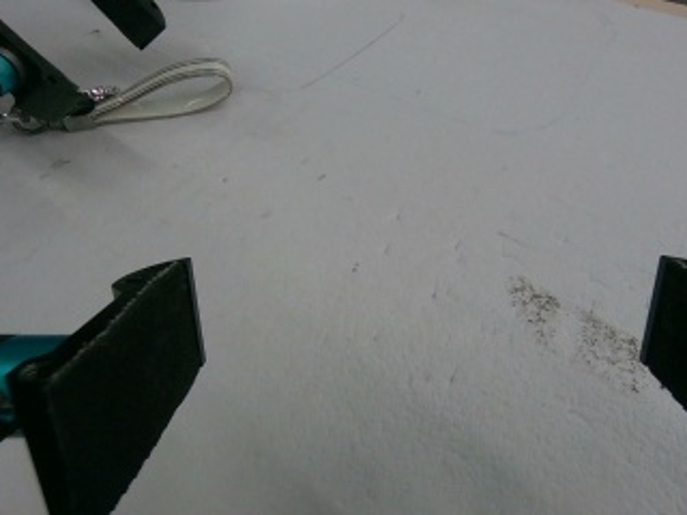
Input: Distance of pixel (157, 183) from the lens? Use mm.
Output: roughly 218 millimeters
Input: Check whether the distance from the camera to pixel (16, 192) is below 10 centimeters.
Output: nope
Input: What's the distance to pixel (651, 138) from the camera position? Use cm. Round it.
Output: roughly 23 centimeters
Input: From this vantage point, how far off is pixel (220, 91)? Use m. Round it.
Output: roughly 0.26 meters
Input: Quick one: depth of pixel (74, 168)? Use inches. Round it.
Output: roughly 9 inches
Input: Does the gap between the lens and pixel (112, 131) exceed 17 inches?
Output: nope
